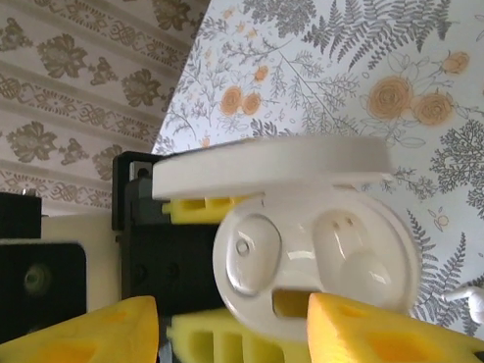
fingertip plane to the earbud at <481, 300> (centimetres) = 12
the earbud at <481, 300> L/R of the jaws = right
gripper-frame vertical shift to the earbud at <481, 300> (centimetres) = down: 11
